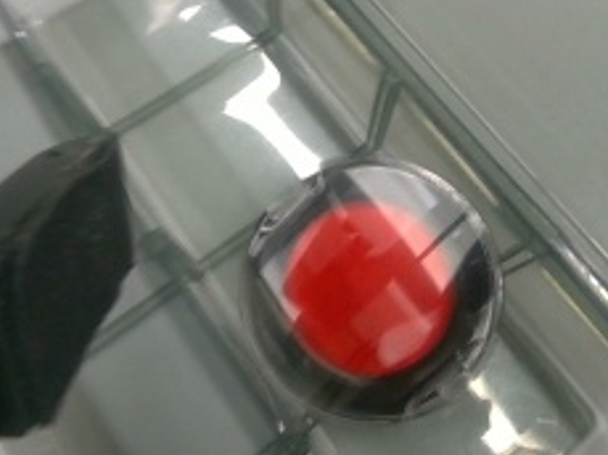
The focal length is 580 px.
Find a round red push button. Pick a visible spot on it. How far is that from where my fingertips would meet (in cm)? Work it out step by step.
Where the fingertips would meet: at (377, 205), depth ~ 11.2 cm
Round red push button: at (368, 271), depth ~ 14.7 cm
Ahead = object depth - fingertip depth = 14.7 - 11.2 = 3.5 cm
Right of the fingertips ~ 0.1 cm
Down from the fingertips ~ 1.9 cm
Total distance = sqrt(ahead**2 + right**2 + down**2) = sqrt(3.5**2 + 0.1**2 + 1.9**2) = 4.0 cm
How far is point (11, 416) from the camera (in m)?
0.064
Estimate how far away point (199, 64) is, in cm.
17.8
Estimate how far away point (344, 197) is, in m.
0.157
